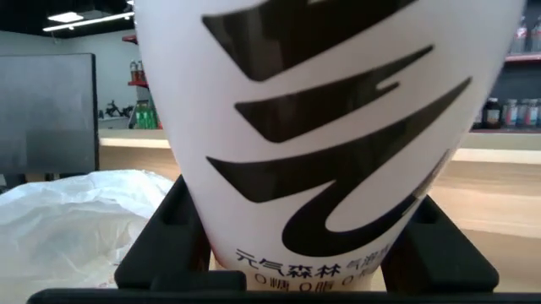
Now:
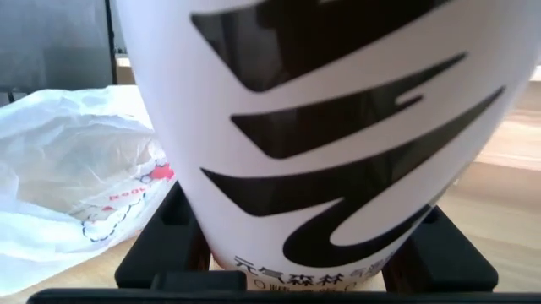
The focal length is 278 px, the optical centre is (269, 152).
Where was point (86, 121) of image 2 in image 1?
[66, 208]
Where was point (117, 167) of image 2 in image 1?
[95, 252]
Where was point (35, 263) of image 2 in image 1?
out of view
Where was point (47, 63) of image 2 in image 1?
[29, 145]
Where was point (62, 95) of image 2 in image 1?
[44, 187]
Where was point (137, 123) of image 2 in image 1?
[118, 207]
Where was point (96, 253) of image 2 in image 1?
out of view
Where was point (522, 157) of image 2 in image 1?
[480, 220]
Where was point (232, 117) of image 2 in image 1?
moved
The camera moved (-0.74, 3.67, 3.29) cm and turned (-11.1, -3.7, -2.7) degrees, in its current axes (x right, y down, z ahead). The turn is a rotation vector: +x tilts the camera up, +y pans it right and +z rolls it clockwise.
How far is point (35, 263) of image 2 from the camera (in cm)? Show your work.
Match in image 1: out of view, so can't triangulate
Depth ≈ 26.9 cm
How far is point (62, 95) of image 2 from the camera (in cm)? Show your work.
Match in image 1: (44, 187)
Lens distortion: small
Corrected for the turn = (44, 187) rotated by (11.1, 3.7, 2.7) degrees = (73, 123)
Disparity in y = 123 − 95 = 28 px
Pixels from centre = 123 − 152 = -29 px
Depth = (focal length × move down − pixels from centre × move ahead) ÷ disparity = (278 × 3.67 − (-29) × 3.29) ÷ 28 = (1020.26 − (-95.41)) ÷ 28 = 1115.67 ÷ 28 = 39.8 cm
